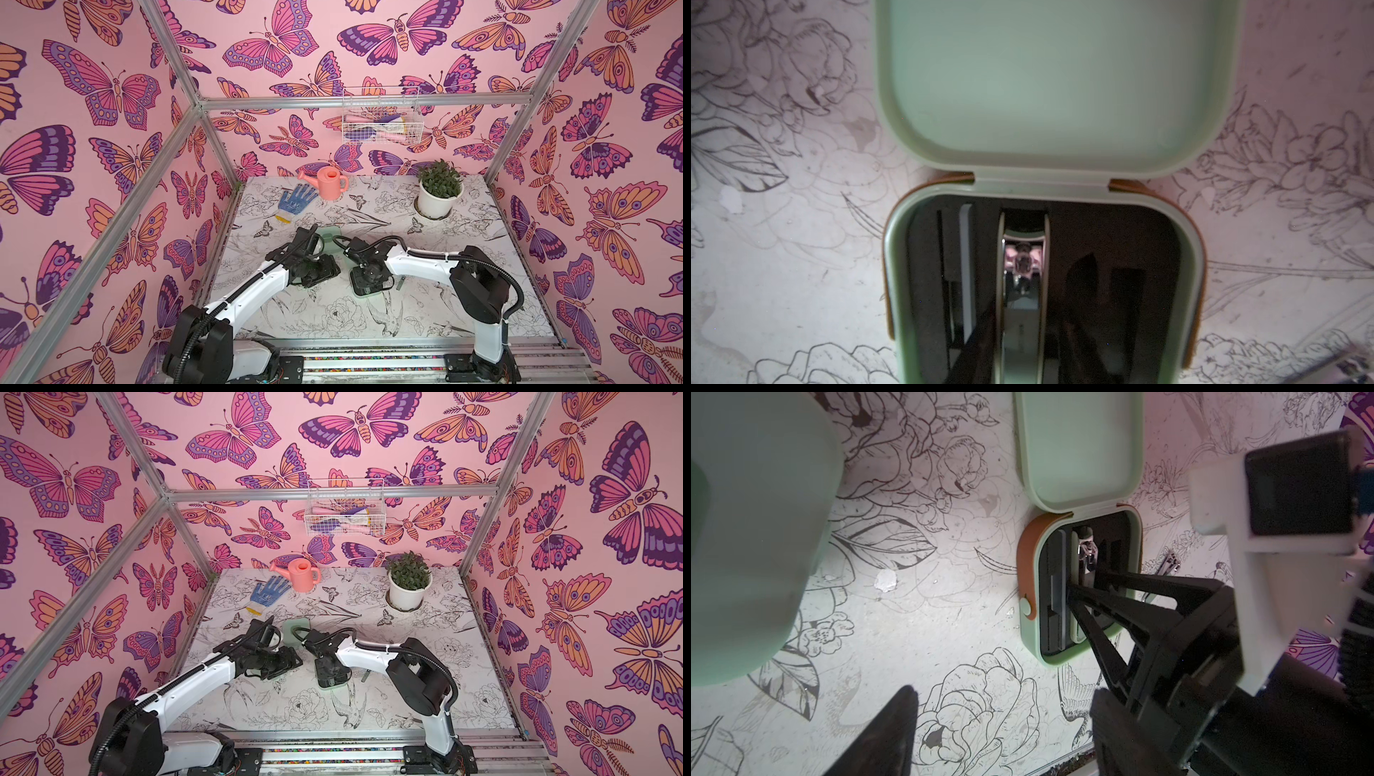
**I want to know how far the open mint case near (1078, 426) is from the camera.
[a] 187 millimeters
[b] 779 millimeters
[c] 381 millimeters
[d] 1593 millimeters**
[a] 187 millimeters

**If I wanted my jaws lined up with the open mint case near (1078, 426), how far would I slide sideways?
[a] right 49 millimeters
[b] left 49 millimeters**
[a] right 49 millimeters

**Would the jaws have to travel up or down in the wrist-cam image to be aimed directly at the open mint case near (1078, 426)?
[a] down
[b] up**
[b] up

